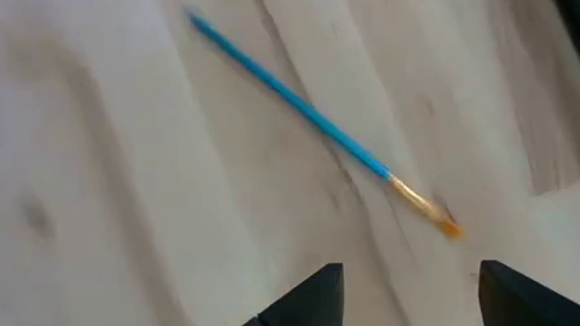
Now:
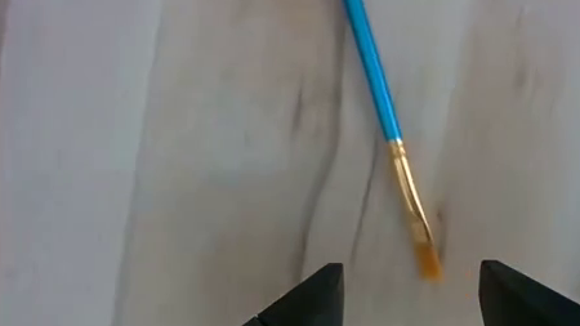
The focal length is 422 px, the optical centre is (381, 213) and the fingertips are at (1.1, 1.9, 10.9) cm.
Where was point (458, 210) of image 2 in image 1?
[446, 191]
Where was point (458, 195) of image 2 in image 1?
[440, 183]
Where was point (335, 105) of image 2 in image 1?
[349, 182]
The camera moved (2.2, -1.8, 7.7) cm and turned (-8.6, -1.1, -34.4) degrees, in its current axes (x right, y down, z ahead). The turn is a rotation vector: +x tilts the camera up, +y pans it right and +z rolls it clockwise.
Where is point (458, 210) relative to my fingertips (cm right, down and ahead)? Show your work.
Match in image 1: (446, 191)
Lens distortion: small
Without the rotation = (446, 191) rotated by (8.6, 1.1, 34.4) degrees = (474, 174)
Parallax in y = 174 - 210 = -36 px
Pixels from centre = 174 - 213 = -39 px
Depth = (focal length * move down - pixels from centre * move ahead) / parallax = (422 * (-1.8) - (-39) * 7.7) / (-36) = (-759.6 - (-300.3)) / (-36) = -459.3 / (-36) = 12.8 cm
Right of the camera = (x - centre x) * depth / focal length = (458 - 381) * 12.8 / 422 = 2.3 cm
Down from the camera = (y - centre y) * depth / focal length = (210 - 213) * 12.8 / 422 = -0.1 cm
Offset = (right, down, depth) - fingertips = (2.3, -0.1, 12.8) - (1.1, 1.9, 10.9) = (1.2, -2.0, 1.9) cm
If I closed now, would that point be between the fingertips? no
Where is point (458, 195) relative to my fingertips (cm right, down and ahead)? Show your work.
Match in image 1: (440, 183)
Lens distortion: small
Without the rotation = (440, 183) rotated by (8.6, 1.1, 34.4) degrees = (474, 164)
Parallax in y = 164 - 195 = -31 px
Pixels from centre = 164 - 213 = -49 px
Depth = (focal length * move down - pixels from centre * move ahead) / parallax = (422 * (-1.8) - (-49) * 7.7) / (-31) = (-759.6 - (-377.3)) / (-31) = -382.3 / (-31) = 12.3 cm
Right of the camera = (x - centre x) * depth / focal length = (458 - 381) * 12.3 / 422 = 2.2 cm
Down from the camera = (y - centre y) * depth / focal length = (195 - 213) * 12.3 / 422 = -0.5 cm
Offset = (right, down, depth) - fingertips = (2.2, -0.5, 12.3) - (1.1, 1.9, 10.9) = (1.1, -2.4, 1.4) cm
If I closed now, would that point be between the fingertips? no
